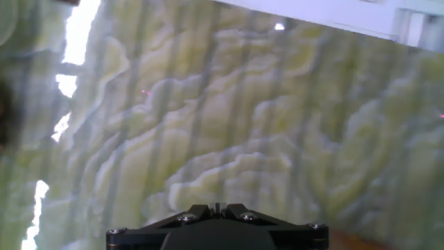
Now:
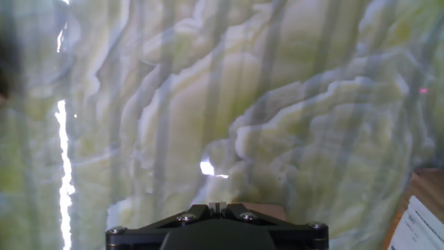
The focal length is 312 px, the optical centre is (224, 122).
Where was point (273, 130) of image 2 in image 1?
[197, 188]
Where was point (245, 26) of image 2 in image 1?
[179, 112]
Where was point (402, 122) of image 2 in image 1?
[289, 188]
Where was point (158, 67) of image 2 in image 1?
[117, 134]
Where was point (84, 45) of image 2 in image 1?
[69, 116]
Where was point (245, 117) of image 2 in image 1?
[177, 176]
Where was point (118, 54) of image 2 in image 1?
[91, 123]
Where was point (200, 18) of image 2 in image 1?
[150, 105]
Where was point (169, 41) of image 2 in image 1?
[128, 117]
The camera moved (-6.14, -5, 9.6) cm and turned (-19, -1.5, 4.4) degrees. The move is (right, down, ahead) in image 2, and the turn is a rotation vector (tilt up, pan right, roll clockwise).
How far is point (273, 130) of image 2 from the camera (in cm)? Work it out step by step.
Same point in image 1: (197, 188)
Lens distortion: small
With the camera's turn undone = (197, 188) rotated by (19, 1.5, -4.4) degrees = (207, 85)
Disparity in x = 207 - 273 = -66 px
Pixels from centre = 207 - 224 = -17 px
Depth = (focal length * move right - pixels from centre * move ahead) / disparity = (312 * (-6.14) - (-17) * 9.6) / (-66) = (-1915.68 - (-163.2)) / (-66) = -1752.48 / (-66) = 26.6 cm
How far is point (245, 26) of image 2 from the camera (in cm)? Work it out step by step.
Same point in image 1: (179, 112)
Lens distortion: small
With the camera's turn undone = (179, 112) rotated by (19, 1.5, -4.4) degrees = (180, 7)
Disparity in x = 180 - 245 = -65 px
Pixels from centre = 180 - 224 = -44 px
Depth = (focal length * move right - pixels from centre * move ahead) / disparity = (312 * (-6.14) - (-44) * 9.6) / (-65) = (-1915.68 - (-422.4)) / (-65) = -1493.28 / (-65) = 23.0 cm
